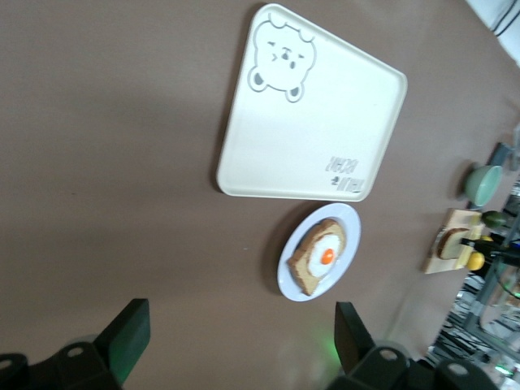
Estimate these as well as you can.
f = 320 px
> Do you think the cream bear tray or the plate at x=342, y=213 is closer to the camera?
the cream bear tray
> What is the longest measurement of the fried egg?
approx. 8.8 cm
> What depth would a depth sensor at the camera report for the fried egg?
approx. 59.7 cm
